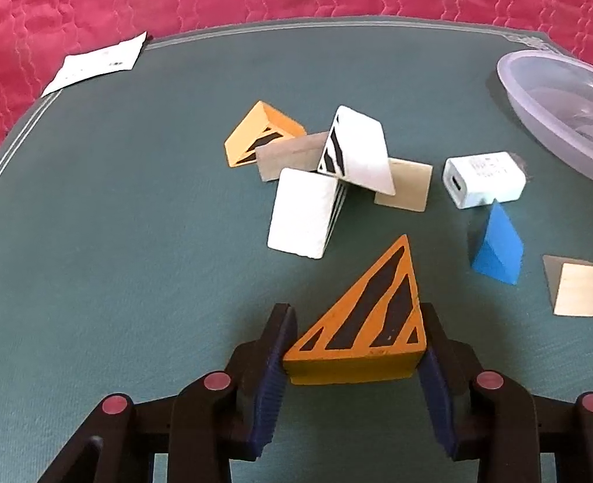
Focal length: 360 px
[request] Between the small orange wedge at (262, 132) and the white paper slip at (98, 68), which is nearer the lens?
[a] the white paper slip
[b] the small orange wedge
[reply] b
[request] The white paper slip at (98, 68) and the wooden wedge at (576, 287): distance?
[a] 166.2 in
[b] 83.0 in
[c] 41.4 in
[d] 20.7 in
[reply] d
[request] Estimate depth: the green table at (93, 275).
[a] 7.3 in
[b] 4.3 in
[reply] a
